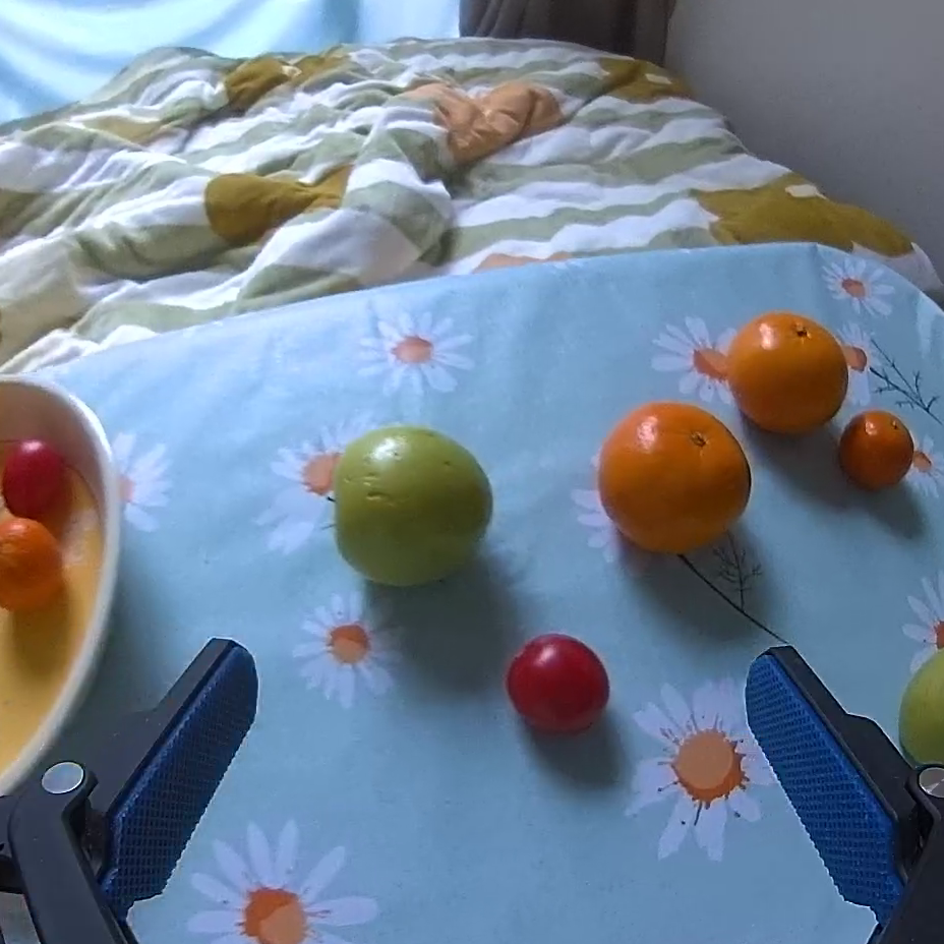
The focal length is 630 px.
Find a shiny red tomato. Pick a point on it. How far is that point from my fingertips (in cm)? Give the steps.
Where the fingertips would meet: pixel (502, 637), depth ~ 13.1 cm
Shiny red tomato: pixel (555, 682), depth ~ 18.3 cm
Forward = object depth - fingertip depth = 18.3 - 13.1 = 5.2 cm
Right of the fingertips ~ 1.6 cm
Down from the fingertips ~ 2.9 cm
Total distance = sqrt(forward**2 + right**2 + down**2) = sqrt(5.2**2 + 1.6**2 + 2.9**2) = 6.2 cm
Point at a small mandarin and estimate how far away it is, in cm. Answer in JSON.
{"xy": [21, 565], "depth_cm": 17.7}
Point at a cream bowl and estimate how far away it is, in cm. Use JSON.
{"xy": [87, 504], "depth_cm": 21.9}
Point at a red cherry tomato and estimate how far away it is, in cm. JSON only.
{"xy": [34, 478], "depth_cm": 20.2}
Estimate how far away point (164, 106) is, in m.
0.773
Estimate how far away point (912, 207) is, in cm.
71.2
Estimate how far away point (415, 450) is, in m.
0.197
